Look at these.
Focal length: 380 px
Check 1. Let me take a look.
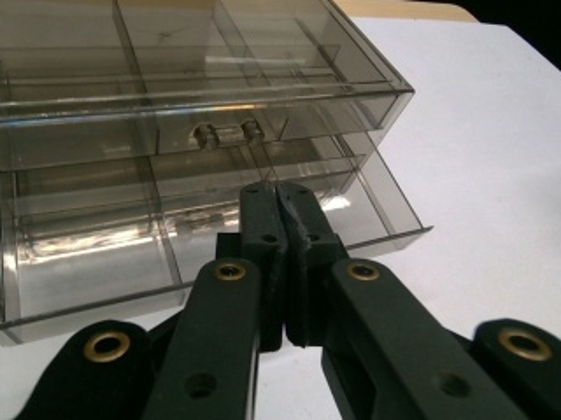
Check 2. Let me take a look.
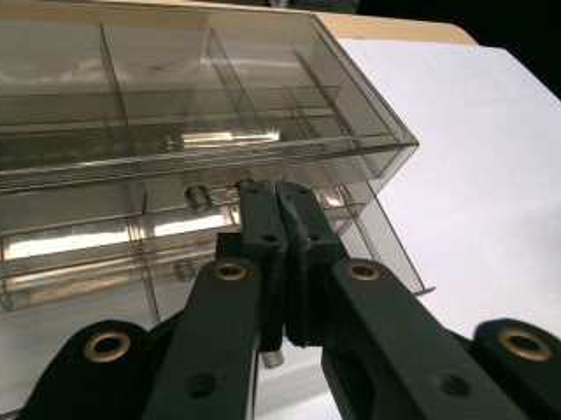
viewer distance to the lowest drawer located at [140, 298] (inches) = 8.8
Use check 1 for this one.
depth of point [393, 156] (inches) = 14.1
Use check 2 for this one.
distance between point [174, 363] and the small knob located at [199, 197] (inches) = 4.9
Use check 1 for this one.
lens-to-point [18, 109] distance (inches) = 5.7
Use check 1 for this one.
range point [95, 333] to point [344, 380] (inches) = 1.8
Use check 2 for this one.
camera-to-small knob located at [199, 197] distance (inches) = 6.8
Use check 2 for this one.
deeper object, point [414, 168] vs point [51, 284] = point [414, 168]
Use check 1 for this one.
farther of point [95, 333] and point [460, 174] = point [460, 174]
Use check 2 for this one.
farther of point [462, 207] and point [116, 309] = point [462, 207]
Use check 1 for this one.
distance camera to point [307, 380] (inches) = 8.7
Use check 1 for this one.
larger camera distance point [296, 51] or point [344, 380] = point [296, 51]
